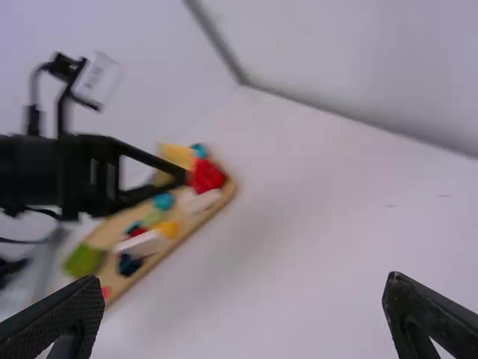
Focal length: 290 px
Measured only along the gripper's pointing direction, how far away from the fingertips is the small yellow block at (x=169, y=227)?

0.343 metres

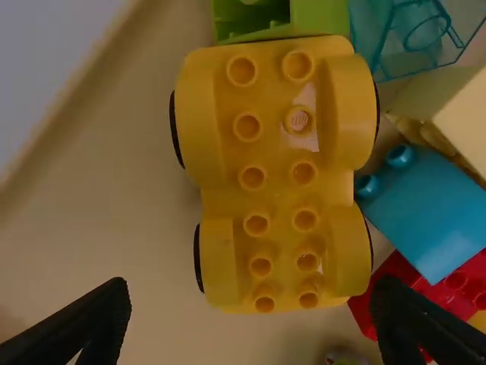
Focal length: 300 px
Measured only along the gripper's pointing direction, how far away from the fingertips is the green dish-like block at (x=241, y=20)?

0.033 metres

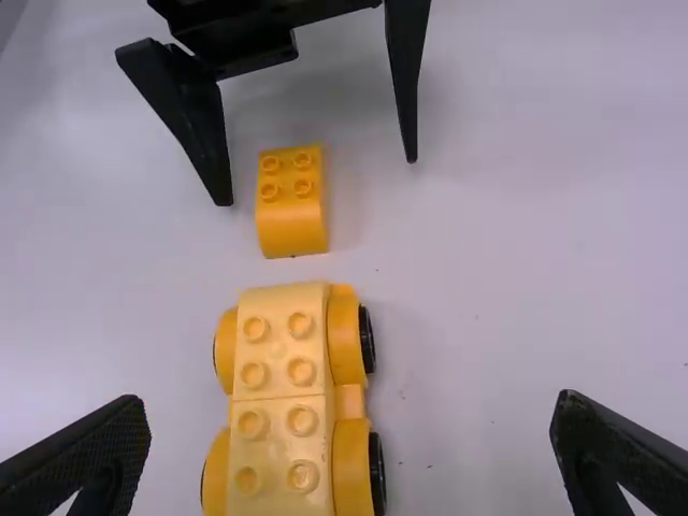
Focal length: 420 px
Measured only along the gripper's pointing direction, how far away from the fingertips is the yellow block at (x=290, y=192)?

0.122 metres

